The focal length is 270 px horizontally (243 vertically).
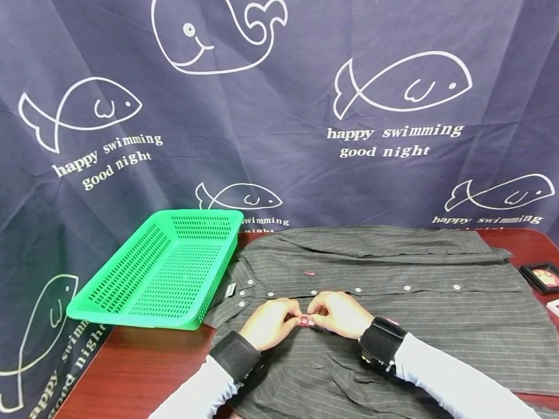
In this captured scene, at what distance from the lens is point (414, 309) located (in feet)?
1.761

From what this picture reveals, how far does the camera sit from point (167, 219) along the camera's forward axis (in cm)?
78.9

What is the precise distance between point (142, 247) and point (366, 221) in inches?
22.86

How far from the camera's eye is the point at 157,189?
0.748 metres

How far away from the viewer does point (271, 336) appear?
44.5 centimetres

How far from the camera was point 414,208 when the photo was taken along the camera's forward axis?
0.653 m

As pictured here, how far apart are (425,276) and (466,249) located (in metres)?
0.126

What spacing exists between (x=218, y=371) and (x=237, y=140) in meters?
0.467

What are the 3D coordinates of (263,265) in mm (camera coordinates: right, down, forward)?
(-39, 154, 682)

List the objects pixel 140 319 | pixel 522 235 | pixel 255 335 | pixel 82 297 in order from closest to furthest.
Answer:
pixel 255 335
pixel 140 319
pixel 82 297
pixel 522 235

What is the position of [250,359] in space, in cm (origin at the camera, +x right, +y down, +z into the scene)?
(-4.3, 24.7, 41.1)

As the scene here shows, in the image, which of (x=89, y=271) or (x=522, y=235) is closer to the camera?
(x=89, y=271)

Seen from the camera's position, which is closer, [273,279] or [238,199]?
[273,279]

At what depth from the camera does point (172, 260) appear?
756 mm

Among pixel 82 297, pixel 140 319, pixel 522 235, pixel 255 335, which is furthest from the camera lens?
pixel 522 235

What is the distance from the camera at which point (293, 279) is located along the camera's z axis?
634mm

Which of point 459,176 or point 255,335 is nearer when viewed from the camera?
point 255,335

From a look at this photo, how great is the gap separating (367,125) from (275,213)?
34.4 centimetres

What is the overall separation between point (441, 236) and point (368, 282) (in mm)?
227

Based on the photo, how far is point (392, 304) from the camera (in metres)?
0.541

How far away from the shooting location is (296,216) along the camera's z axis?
0.744 m

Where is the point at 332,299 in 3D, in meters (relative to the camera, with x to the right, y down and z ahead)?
(0.091, 0.171, 0.463)

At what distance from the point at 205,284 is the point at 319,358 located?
0.259 metres
